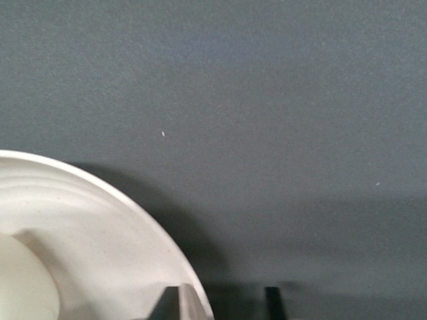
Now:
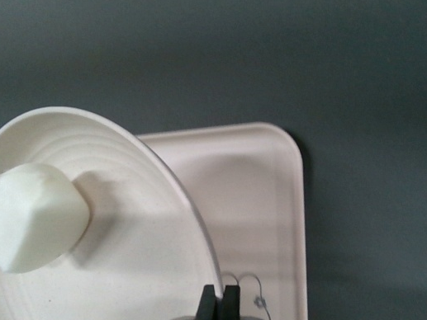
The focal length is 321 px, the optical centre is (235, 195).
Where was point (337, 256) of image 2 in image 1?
out of view
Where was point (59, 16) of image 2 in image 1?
out of view
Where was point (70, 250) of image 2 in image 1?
out of view
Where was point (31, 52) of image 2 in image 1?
out of view
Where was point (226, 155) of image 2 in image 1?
out of view
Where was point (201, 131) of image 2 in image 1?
out of view
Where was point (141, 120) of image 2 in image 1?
out of view
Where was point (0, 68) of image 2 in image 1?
out of view
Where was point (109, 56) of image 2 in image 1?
out of view
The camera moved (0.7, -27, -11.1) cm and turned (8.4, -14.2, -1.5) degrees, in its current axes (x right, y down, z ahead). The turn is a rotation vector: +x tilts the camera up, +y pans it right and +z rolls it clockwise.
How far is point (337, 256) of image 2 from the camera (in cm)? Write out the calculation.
Match in image 1: out of view, so can't triangulate
Depth ≈ 24.9 cm
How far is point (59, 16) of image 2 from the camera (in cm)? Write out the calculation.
Match in image 1: out of view, so can't triangulate
Depth ≈ 32.8 cm
